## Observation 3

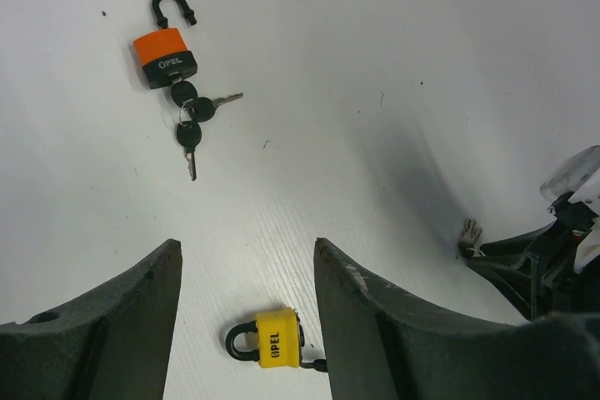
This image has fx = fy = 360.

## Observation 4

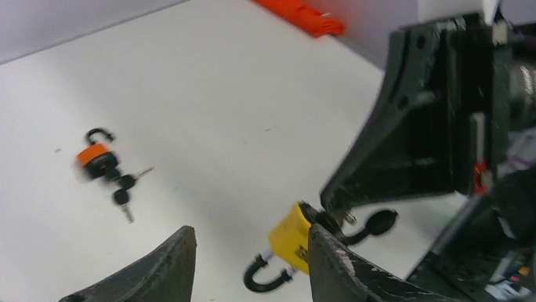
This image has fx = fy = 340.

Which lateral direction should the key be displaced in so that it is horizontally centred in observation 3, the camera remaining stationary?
right
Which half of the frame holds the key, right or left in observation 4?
left
